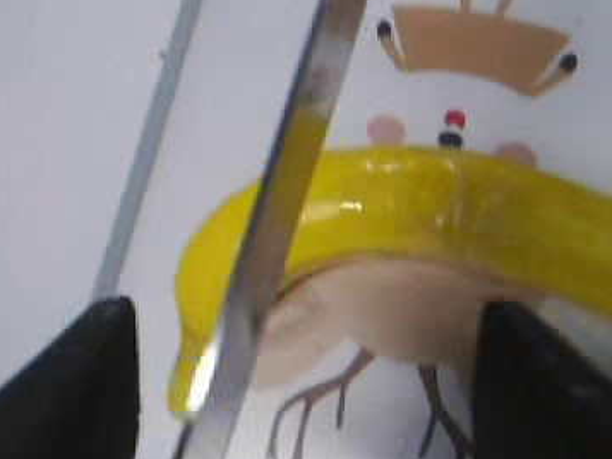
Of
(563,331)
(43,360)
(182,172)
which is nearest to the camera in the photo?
(43,360)

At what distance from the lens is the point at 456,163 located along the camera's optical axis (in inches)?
10.26

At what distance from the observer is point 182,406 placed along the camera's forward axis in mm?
286

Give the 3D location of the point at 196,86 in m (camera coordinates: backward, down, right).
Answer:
(-0.305, -0.053, -0.040)

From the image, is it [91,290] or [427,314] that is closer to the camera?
[427,314]

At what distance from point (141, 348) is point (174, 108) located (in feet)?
0.284

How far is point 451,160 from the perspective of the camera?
26.1 centimetres

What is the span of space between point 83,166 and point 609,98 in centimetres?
18.7

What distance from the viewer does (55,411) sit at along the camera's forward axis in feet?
0.295

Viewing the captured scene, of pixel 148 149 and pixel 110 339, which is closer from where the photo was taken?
pixel 110 339

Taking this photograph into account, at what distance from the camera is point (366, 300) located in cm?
28.2

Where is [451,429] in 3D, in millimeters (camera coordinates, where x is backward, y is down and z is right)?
(-270, 61, 45)

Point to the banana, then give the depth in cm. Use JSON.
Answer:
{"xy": [559, 240], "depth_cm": 24.3}

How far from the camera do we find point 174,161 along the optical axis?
0.304 meters

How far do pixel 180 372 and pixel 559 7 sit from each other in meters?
0.176

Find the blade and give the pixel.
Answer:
[328, 81]

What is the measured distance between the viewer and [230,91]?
301 mm

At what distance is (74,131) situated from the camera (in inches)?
12.46

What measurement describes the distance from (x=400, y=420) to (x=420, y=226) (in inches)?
2.57
